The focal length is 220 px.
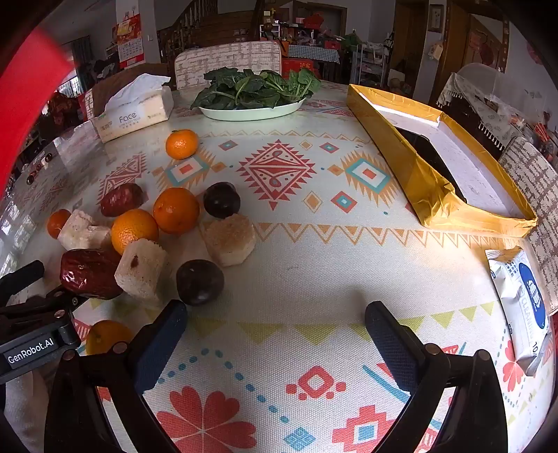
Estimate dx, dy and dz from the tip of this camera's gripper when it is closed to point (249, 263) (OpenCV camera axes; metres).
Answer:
(-0.017, -0.022, 0.005)

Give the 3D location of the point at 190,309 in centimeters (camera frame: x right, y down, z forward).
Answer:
(-5.0, 4.1, 11.5)

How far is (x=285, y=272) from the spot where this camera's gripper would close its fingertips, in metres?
0.02

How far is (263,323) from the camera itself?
11.1cm

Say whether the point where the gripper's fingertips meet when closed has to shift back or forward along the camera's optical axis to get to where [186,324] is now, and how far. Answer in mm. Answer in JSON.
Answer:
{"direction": "back", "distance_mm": 22}

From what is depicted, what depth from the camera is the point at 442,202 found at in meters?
0.12

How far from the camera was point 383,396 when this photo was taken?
0.08 meters

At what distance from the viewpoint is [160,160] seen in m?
0.21

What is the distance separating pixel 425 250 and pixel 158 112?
0.41 metres

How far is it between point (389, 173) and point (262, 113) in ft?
0.58

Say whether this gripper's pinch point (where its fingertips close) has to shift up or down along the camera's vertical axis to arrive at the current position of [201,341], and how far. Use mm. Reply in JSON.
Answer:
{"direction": "down", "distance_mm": 19}

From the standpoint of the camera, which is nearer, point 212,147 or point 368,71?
point 212,147

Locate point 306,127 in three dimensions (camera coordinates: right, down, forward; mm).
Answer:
(40, -150, 252)

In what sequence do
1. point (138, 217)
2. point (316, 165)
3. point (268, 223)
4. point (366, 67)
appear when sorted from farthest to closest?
point (366, 67) > point (316, 165) > point (268, 223) > point (138, 217)

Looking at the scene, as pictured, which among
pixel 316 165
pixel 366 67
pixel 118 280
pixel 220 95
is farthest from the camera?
pixel 366 67

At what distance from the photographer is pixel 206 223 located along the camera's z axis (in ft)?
0.50

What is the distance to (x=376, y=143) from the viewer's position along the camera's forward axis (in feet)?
0.74

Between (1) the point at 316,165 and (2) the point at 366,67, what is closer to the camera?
(1) the point at 316,165

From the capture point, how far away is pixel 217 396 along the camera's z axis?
3.38 inches

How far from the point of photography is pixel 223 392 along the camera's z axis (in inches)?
3.45

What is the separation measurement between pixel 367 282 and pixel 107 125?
438mm

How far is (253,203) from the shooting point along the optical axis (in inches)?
6.51

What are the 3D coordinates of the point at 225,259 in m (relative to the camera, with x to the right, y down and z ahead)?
(-0.029, 0.011, 0.122)

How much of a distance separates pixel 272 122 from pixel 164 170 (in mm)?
156

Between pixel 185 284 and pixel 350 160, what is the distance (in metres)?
0.20

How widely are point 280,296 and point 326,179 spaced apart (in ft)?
0.38
